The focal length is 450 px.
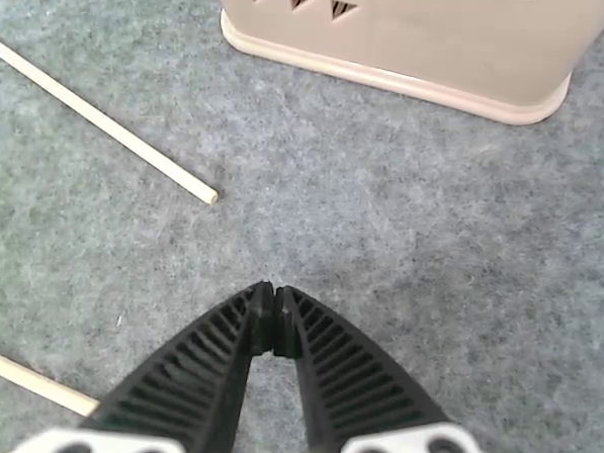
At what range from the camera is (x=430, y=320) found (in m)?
0.15

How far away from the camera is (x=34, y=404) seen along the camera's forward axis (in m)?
0.16

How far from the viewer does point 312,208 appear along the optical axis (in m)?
0.17

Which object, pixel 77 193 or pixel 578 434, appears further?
pixel 77 193

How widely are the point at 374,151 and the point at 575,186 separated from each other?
0.07 metres

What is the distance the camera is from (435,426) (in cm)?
7.5

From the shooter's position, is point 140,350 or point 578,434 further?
point 140,350

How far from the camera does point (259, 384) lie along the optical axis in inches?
6.02

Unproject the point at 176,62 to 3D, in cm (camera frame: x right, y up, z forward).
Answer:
(-5.5, 7.2, 20.2)

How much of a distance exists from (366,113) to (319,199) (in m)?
0.04

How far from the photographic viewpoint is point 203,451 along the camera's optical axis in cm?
7.3

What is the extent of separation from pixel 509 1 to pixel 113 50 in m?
0.17

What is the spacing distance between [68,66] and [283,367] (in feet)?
0.54

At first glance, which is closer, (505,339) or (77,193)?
(505,339)

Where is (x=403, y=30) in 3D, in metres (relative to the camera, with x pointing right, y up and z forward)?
(0.035, 0.067, 0.157)

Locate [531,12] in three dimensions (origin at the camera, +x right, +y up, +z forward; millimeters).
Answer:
(67, 62, 131)

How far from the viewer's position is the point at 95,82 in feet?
0.67

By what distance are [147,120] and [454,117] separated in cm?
12.6

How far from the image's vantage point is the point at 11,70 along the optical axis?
0.21 metres

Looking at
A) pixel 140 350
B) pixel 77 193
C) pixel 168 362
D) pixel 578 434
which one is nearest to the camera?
pixel 168 362

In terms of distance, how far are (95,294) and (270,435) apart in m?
0.08

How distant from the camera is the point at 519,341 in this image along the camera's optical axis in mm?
149

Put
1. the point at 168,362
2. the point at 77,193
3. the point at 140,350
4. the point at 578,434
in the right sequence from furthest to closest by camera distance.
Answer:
the point at 77,193 > the point at 140,350 > the point at 578,434 > the point at 168,362
